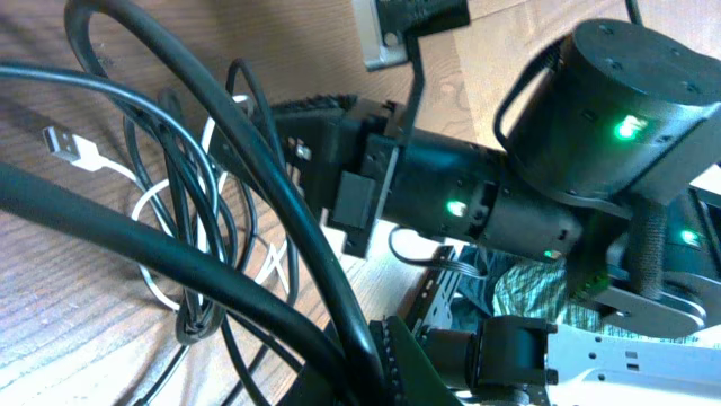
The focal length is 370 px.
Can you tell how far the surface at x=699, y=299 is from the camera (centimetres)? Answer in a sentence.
The surface at x=699, y=299 has a depth from the camera of 16.0 centimeters.
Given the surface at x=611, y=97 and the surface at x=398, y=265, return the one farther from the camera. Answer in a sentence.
Of the surface at x=611, y=97 and the surface at x=398, y=265, the camera is farther from the surface at x=398, y=265.
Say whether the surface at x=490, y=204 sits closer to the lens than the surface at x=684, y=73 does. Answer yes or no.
no
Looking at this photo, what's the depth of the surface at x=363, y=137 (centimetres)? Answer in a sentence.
In camera coordinates, the surface at x=363, y=137 has a depth of 16.7 centimeters.
